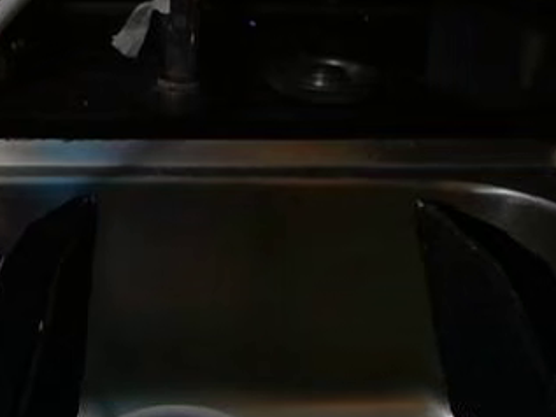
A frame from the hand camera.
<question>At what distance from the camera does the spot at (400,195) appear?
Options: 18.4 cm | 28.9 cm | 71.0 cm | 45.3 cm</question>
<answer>45.3 cm</answer>
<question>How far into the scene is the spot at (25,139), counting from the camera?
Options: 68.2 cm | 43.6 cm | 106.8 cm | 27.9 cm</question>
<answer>43.6 cm</answer>
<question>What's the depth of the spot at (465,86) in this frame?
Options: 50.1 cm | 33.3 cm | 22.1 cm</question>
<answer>50.1 cm</answer>
